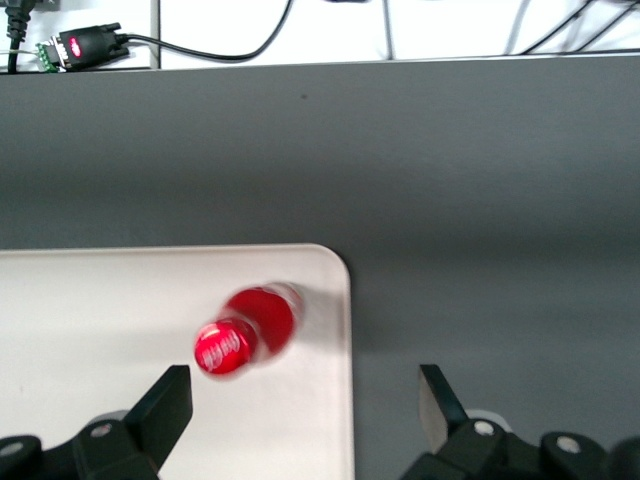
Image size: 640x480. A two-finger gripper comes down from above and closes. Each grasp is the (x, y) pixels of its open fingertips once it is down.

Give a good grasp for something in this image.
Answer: [[238, 285], [256, 389]]

